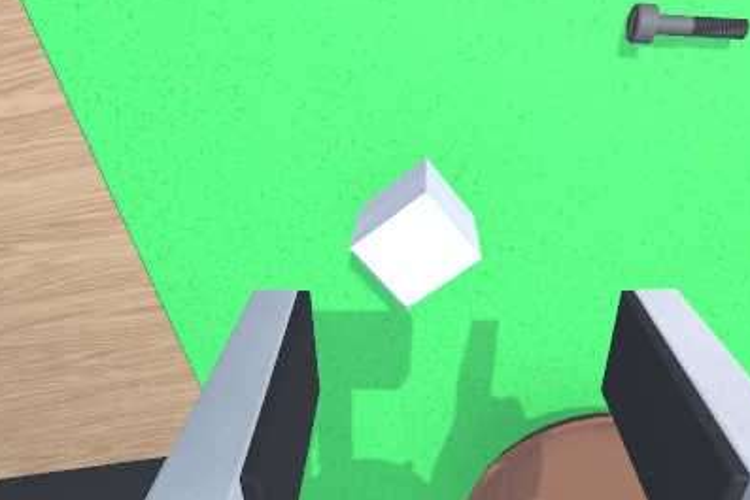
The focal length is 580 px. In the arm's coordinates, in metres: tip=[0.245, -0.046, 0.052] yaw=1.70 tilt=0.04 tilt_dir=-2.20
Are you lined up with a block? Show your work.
Block: at (416, 234)
Spot straight below the gripper: (445, 159)
Error right in the image ≈ -0.010 m
Error up in the image ≈ -0.012 m
Image right, in the arm's axes = (cos(yaw), sin(yaw)) = (cos(1.70), sin(1.70)) = (-0.129, 0.992)
Image up, in the arm's axes = (-sin(yaw), cos(yaw)) = (-0.992, -0.129)
Move = error right × image right + error up × image up = -0.010 × (-0.129, 0.992) + (-0.012) × (-0.992, -0.129) = (0.013, -0.008) m
New position = tip + move = (0.245, -0.046) + (0.013, -0.008) = (0.258, -0.054) m
Distance to move = √(0.013² + (-0.008)²) = 0.015 m
Lined up (within 0.02 m)? 0.015 < 0.02, so yes
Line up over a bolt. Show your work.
Bolt: at (679, 25)
Spot straight below the gripper: (445, 159)
Error right in the image ≈ 0.068 m
Error up in the image ≈ 0.045 m
Image right, in the arm's axes = (cos(yaw), sin(yaw)) = (cos(1.70), sin(1.70)) = (-0.129, 0.992)
Image up, in the arm's axes = (-sin(yaw), cos(yaw)) = (-0.992, -0.129)
Move = error right × image right + error up × image up = 0.068 × (-0.129, 0.992) + 0.045 × (-0.992, -0.129) = (-0.053, 0.062) m
New position = tip + move = (0.245, -0.046) + (-0.053, 0.062) = (0.192, 0.016) m
Distance to move = √((-0.053)² + 0.062²) = 0.082 m
Already lined up (within 0.02 m)? 0.082 ≥ 0.02, so no
